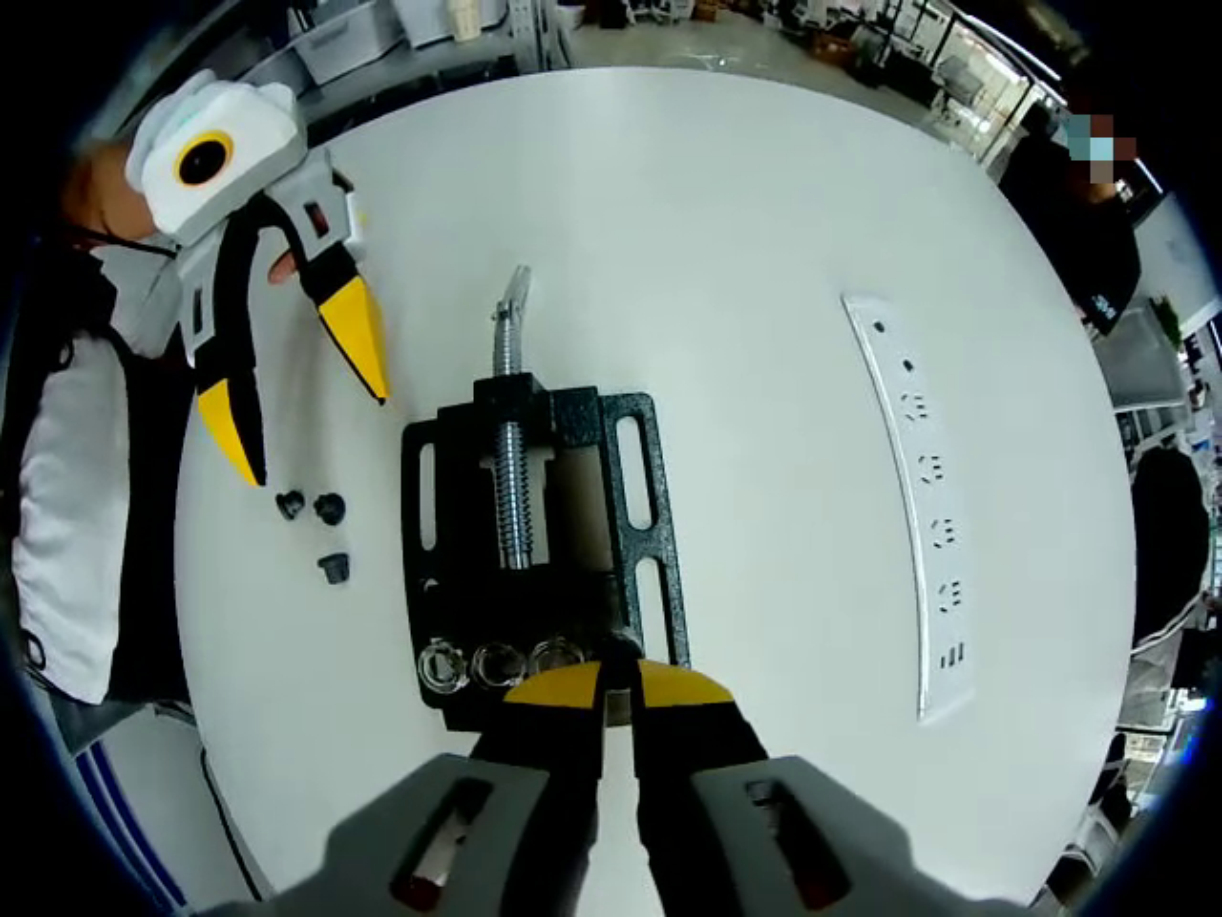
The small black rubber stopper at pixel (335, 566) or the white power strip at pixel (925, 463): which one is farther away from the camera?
white power strip
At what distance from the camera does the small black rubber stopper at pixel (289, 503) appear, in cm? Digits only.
18.7
